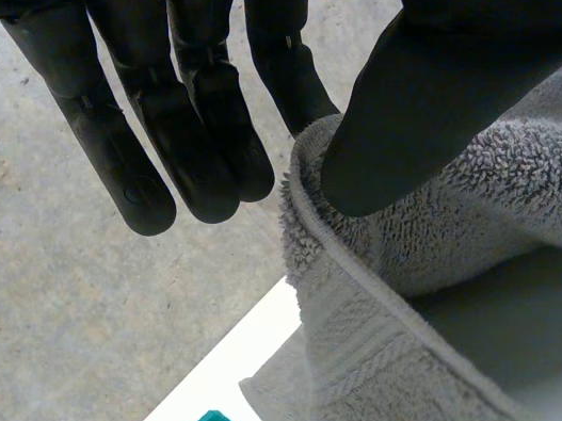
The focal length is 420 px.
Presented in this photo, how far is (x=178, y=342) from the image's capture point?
2.105ft

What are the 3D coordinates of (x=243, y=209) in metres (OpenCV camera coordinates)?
(-0.063, -0.001, 0.699)

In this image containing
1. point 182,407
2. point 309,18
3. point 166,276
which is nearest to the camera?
point 182,407

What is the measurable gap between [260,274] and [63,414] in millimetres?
359

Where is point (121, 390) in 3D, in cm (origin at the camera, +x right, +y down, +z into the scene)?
(-24.1, 27.2, 60.6)

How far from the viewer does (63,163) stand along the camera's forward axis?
1.994ft

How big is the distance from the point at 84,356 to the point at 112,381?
0.182ft

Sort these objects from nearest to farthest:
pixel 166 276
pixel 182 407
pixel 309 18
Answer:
pixel 182 407, pixel 166 276, pixel 309 18

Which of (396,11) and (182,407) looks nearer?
(182,407)

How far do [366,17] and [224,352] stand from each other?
0.663 meters

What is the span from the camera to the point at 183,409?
1.756ft

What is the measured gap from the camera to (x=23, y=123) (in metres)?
0.594

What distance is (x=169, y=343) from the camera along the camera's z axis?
63.6 centimetres

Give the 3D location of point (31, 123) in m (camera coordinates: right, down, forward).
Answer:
(-0.366, -0.128, 0.597)

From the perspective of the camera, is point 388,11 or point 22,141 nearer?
point 22,141

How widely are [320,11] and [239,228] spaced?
16.98 inches

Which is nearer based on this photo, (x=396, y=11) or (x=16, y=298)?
(x=16, y=298)

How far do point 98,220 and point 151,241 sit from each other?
0.085 m

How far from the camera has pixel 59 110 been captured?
0.613 meters

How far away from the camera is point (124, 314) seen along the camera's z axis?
61.8 cm

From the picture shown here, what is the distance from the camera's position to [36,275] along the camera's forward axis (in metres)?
0.581

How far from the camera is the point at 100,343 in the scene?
60.2cm

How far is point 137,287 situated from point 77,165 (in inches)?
8.03
